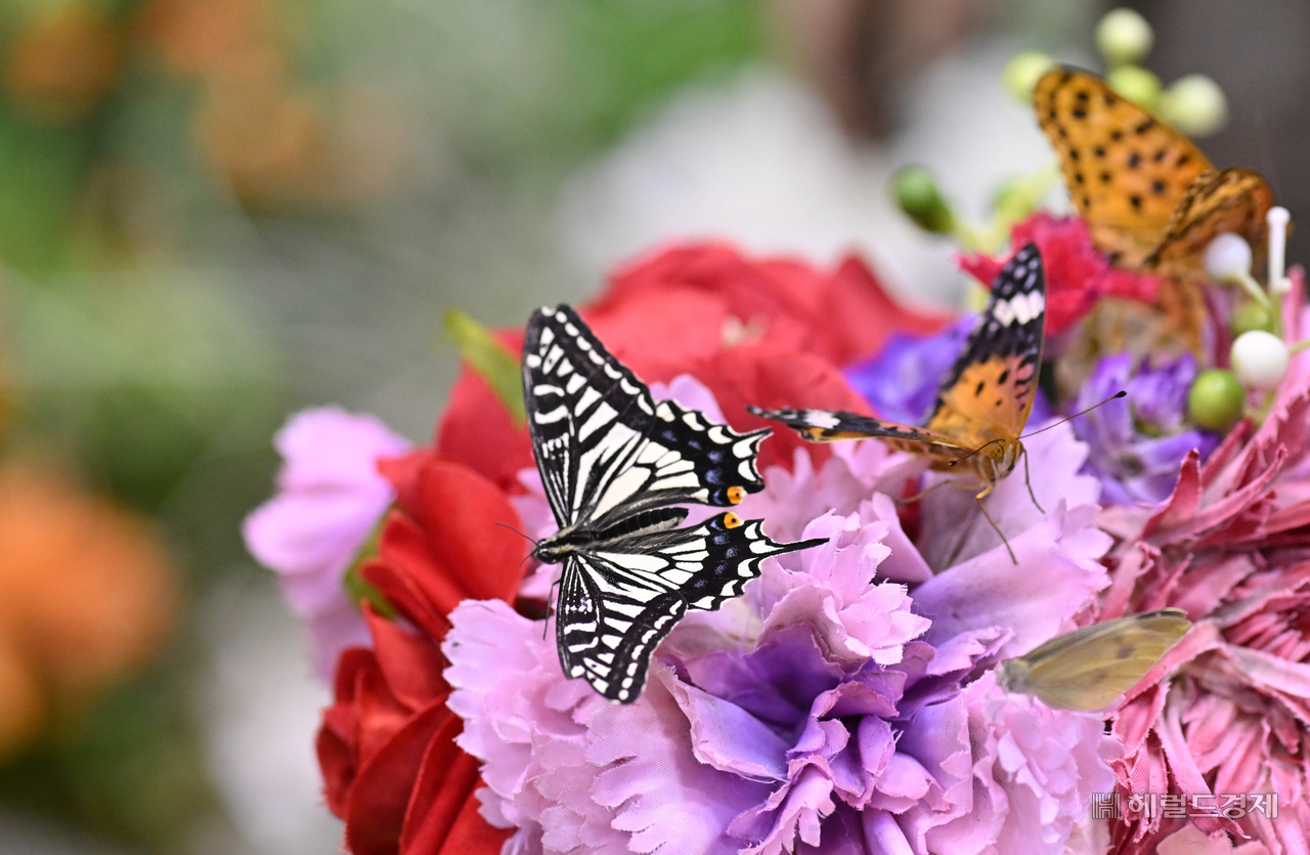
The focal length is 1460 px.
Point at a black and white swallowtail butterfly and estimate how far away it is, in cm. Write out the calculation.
Position in the image: (632, 503)
Endpoints: (566, 306), (637, 695)
Size in pixels = sqrt((637 - 566)^2 + (695 - 306)^2) = 395 px
True size ≈ 6.2 cm
Distance = focal length * true size / size in pixels = 1460 * 6.2 / 395 = 22.9 cm
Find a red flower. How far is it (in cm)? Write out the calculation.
Position in the image: (711, 342)
Endpoints: (440, 421), (948, 315)
Size in pixels = sqrt((948 - 440)^2 + (421 - 315)^2) = 519 px
True size ≈ 10.4 cm
Distance = focal length * true size / size in pixels = 1460 * 10.4 / 519 = 29.3 cm
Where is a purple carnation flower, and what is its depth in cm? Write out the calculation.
Position in the image: (322, 519)
Endpoints: (314, 669), (333, 407)
Size in pixels = sqrt((333 - 314)^2 + (669 - 407)^2) = 263 px
True size ≈ 5.6 cm
Distance = focal length * true size / size in pixels = 1460 * 5.6 / 263 = 31.1 cm
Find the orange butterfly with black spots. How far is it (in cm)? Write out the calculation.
Position in the image: (966, 391)
Endpoints: (811, 440), (1044, 326)
Size in pixels = sqrt((1044 - 811)^2 + (440 - 326)^2) = 259 px
True size ≈ 4.2 cm
Distance = focal length * true size / size in pixels = 1460 * 4.2 / 259 = 23.7 cm
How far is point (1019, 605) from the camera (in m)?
0.231
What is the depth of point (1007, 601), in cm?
23.2
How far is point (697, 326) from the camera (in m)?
0.286
